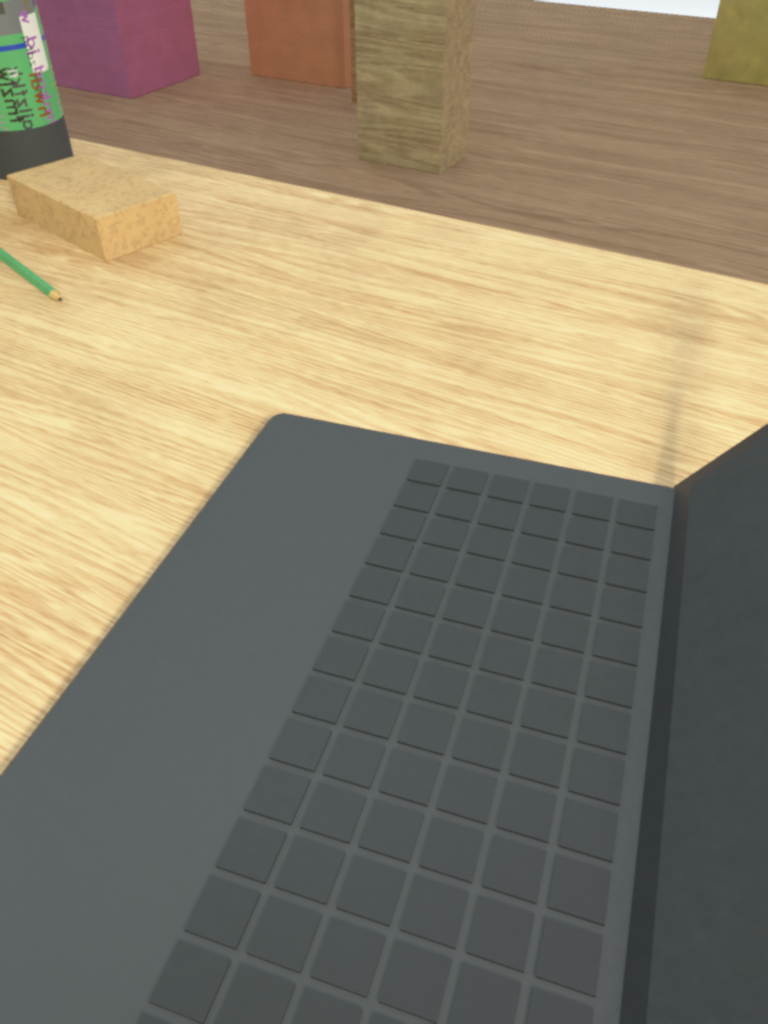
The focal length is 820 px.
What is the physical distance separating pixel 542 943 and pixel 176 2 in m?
3.568

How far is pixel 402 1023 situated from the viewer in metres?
0.211

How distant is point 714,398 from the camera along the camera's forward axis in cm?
44.8

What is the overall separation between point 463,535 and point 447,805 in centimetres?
12.4

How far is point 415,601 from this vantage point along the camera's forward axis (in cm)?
32.0

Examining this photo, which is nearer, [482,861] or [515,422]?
[482,861]

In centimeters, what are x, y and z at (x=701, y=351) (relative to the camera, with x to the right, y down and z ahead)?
(18.8, -9.5, 48.5)

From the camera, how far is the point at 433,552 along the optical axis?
0.340 m

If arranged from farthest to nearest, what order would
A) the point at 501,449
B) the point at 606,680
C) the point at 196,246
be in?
the point at 196,246 → the point at 501,449 → the point at 606,680

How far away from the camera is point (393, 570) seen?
334 millimetres

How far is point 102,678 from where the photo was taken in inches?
11.57

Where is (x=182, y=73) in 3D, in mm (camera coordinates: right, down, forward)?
(-785, -1708, 3192)

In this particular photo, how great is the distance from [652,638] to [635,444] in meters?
0.140

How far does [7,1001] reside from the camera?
21.6cm

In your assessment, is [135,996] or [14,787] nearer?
[135,996]

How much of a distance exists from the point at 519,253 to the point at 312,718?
0.418 meters

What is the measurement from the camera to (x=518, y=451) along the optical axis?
0.413 m
